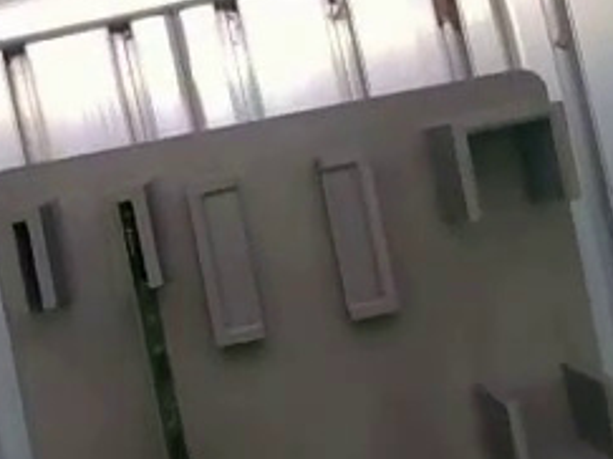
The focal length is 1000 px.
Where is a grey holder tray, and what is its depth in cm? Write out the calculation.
Location: (359, 268)
Edges: (28, 415), (585, 304)
Span in pixels = sqrt((585 - 28)**2 + (415 - 304)**2) = 568 px
True span ~ 20.4 cm
Depth = focal length * true span / span in pixels = 1000 * 20.4 / 568 = 35.9 cm
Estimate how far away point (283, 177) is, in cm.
35.9
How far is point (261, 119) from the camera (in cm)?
36.0
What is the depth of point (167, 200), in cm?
35.7
